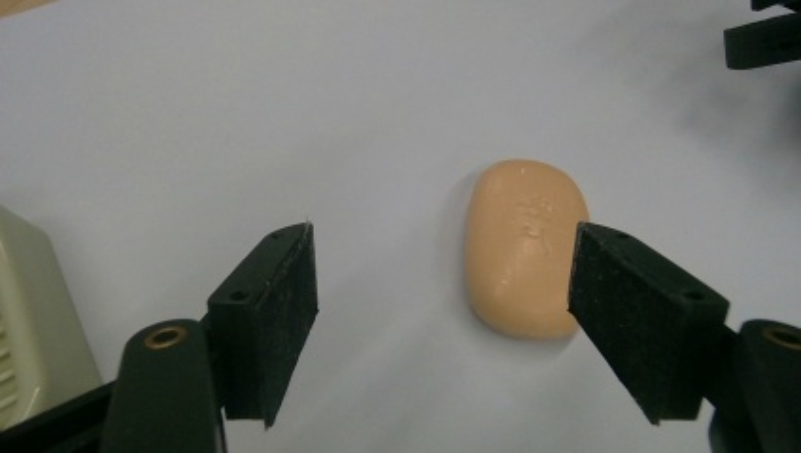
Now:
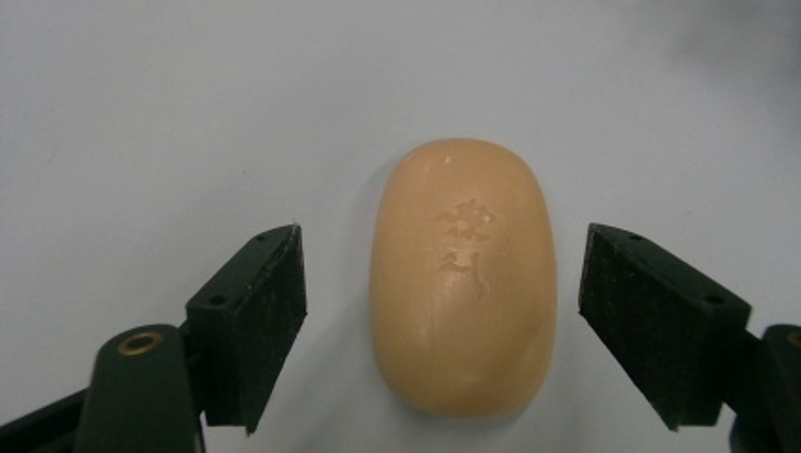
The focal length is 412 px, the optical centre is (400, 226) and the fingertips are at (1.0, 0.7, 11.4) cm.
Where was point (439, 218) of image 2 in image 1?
[517, 205]
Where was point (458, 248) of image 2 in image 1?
[531, 224]
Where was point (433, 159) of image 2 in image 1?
[512, 169]
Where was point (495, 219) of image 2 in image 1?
[555, 210]
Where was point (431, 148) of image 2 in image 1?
[509, 163]
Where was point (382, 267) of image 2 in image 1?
[476, 233]
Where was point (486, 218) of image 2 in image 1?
[549, 208]
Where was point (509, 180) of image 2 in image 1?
[564, 187]
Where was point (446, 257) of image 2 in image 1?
[523, 228]
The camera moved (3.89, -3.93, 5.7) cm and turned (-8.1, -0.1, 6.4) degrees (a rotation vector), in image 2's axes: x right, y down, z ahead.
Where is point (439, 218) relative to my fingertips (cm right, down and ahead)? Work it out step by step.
Match in image 1: (517, 205)
Lens distortion: small
With the camera's turn undone = (517, 205) rotated by (8.1, 0.1, -6.4) degrees = (514, 133)
Parallax in y = 133 - 218 = -85 px
Pixels from centre = 133 - 226 = -93 px
Depth = (focal length · move down - pixels from centre · move ahead) / parallax = (412 · (-3.93) - (-93) · 5.7) / (-85) = (-1619.16 - (-530.1)) / (-85) = -1089.06 / (-85) = 12.8 cm
Right of the camera = (x - centre x) · depth / focal length = (439 - 400) · 12.8 / 412 = 1.2 cm
Down from the camera = (y - centre y) · depth / focal length = (218 - 226) · 12.8 / 412 = -0.2 cm
From the fingertips = (right, down, depth) - fingertips = (1.2, -0.2, 12.8) - (1.0, 0.7, 11.4) = (0.2, -0.9, 1.4) cm
Would closing now pinch that exact spot? no
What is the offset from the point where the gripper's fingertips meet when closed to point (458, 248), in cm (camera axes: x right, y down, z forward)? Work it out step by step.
Match in image 1: (531, 224)
Lens distortion: small
With the camera's turn undone = (531, 224) rotated by (8.1, 0.1, -6.4) degrees = (529, 150)
Parallax in y = 150 - 248 = -98 px
Pixels from centre = 150 - 226 = -76 px
Depth = (focal length · move down - pixels from centre · move ahead) / parallax = (412 · (-3.93) - (-76) · 5.7) / (-98) = (-1619.16 - (-433.2)) / (-98) = -1185.96 / (-98) = 12.1 cm
Right of the camera = (x - centre x) · depth / focal length = (458 - 400) · 12.1 / 412 = 1.7 cm
Down from the camera = (y - centre y) · depth / focal length = (248 - 226) · 12.1 / 412 = 0.6 cm
From the fingertips = (right, down, depth) - fingertips = (1.7, 0.6, 12.1) - (1.0, 0.7, 11.4) = (0.7, -0.1, 0.7) cm
Would closing now pinch that exact spot? maybe
